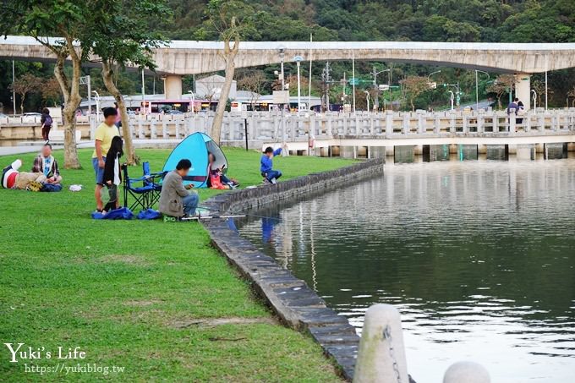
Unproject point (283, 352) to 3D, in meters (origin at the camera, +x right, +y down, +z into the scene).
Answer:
(-0.03, 1.29, 8.41)

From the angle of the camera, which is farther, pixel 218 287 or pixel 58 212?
pixel 58 212

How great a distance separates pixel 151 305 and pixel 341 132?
144 ft

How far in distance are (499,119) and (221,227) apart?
47.8m

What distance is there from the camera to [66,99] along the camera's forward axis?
2611 cm

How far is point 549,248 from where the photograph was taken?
18.3m

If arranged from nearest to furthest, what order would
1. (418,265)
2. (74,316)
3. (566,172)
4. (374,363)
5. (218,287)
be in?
(374,363) < (74,316) < (218,287) < (418,265) < (566,172)

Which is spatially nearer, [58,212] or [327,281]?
[327,281]

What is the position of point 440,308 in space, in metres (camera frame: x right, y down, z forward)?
(1.88, 1.43, 12.96)

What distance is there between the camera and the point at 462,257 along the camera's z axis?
17.3 meters

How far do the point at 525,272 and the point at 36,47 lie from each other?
62130mm

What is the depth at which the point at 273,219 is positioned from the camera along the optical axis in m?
23.2

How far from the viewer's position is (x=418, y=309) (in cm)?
1283

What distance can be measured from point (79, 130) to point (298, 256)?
1485 inches

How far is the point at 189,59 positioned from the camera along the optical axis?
7969 centimetres

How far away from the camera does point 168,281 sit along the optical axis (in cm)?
1166

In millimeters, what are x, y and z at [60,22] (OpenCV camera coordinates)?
(-4924, -3668, 22906)

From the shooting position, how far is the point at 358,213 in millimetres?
24484

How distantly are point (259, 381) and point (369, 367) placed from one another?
1.80 meters

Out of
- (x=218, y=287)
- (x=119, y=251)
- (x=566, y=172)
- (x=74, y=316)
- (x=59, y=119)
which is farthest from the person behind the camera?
(x=59, y=119)

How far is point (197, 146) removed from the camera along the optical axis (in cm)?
2428

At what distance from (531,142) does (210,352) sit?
1905 inches

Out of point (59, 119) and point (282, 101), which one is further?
point (59, 119)
